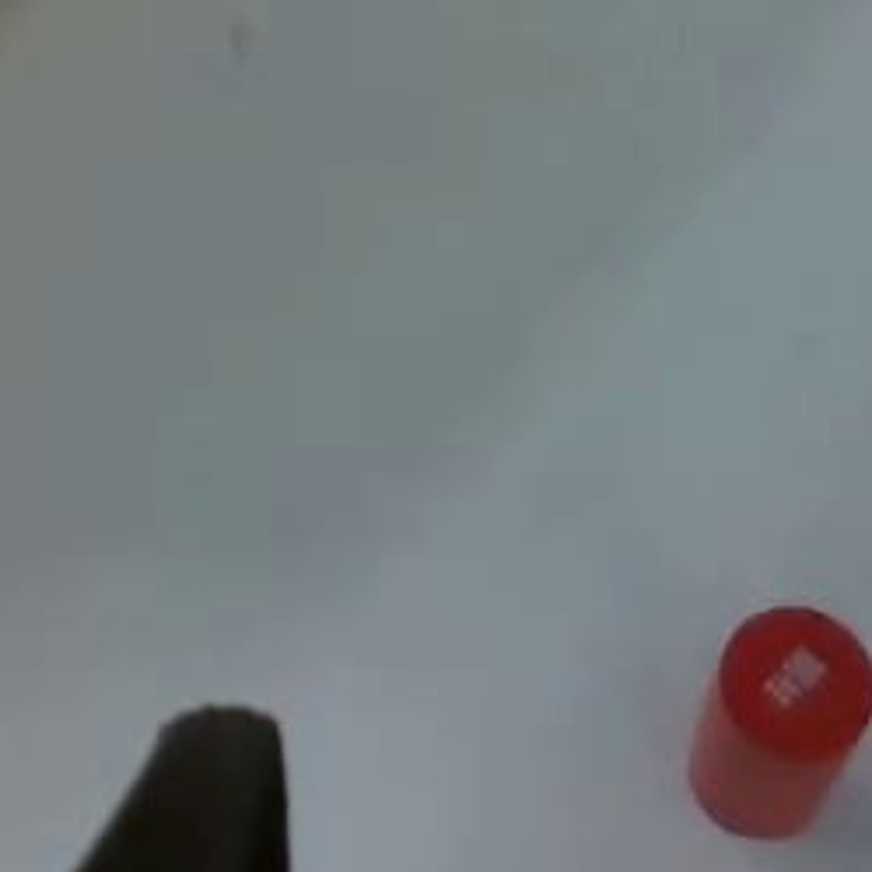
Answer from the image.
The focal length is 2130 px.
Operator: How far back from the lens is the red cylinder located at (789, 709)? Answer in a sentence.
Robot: The distance between the lens and the red cylinder located at (789, 709) is 15.3 in.
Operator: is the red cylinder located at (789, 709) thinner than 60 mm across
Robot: yes
